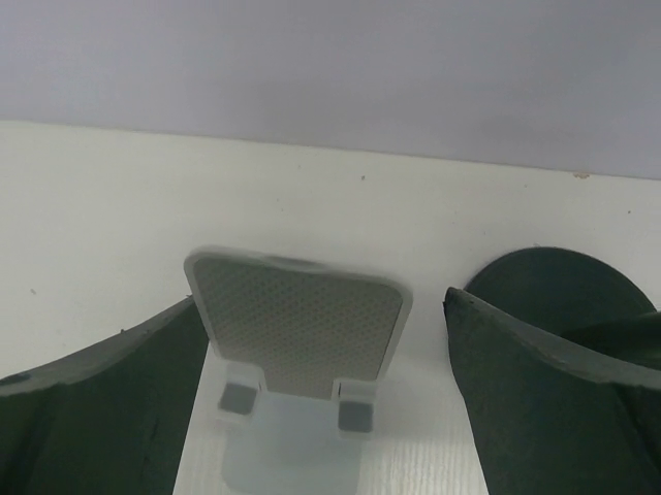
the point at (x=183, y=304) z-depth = 12.9 cm
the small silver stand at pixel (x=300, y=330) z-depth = 12.8 cm
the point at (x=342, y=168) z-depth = 25.0 cm
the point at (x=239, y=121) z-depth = 24.8 cm
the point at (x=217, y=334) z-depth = 13.6 cm
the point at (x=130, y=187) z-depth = 24.7 cm
